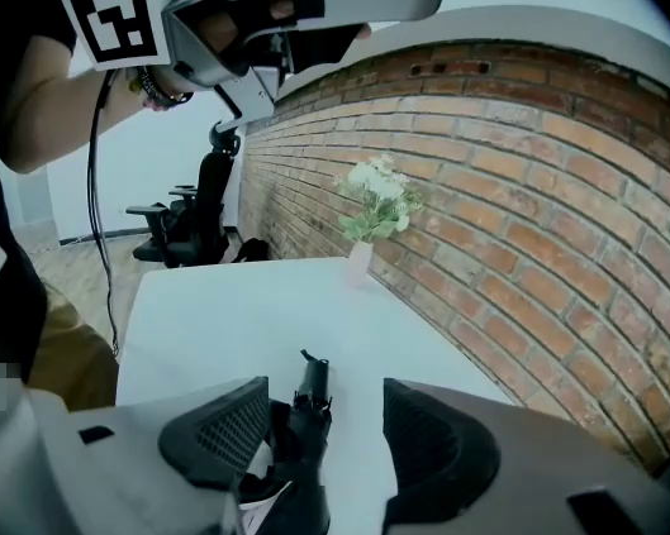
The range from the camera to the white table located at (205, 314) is 29.2 cm.
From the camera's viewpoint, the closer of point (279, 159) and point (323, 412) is point (323, 412).
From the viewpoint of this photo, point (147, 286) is 29.2 cm away.
